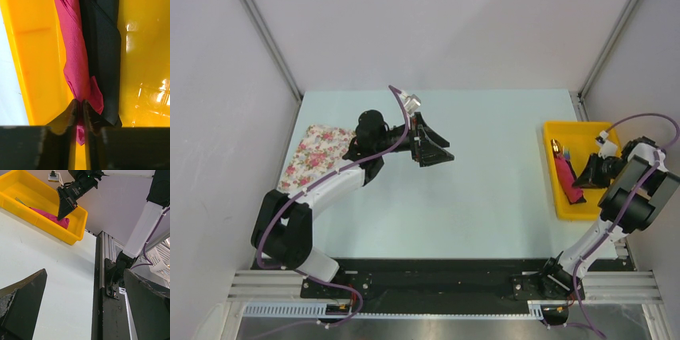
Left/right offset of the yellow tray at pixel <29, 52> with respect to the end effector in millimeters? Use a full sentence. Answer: The side offset from the fingertips to the yellow tray at pixel <29, 52> works out to 53 mm left.
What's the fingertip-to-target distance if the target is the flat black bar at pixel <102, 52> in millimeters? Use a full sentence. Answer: The distance separating the flat black bar at pixel <102, 52> from the fingertips is 57 mm.
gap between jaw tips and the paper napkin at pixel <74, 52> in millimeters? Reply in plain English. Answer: Straight-line range from the fingertips to the paper napkin at pixel <74, 52>: 52 mm.
